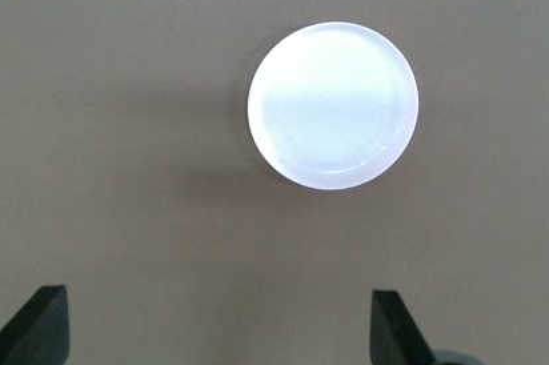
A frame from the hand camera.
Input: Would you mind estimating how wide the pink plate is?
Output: ~185 mm.
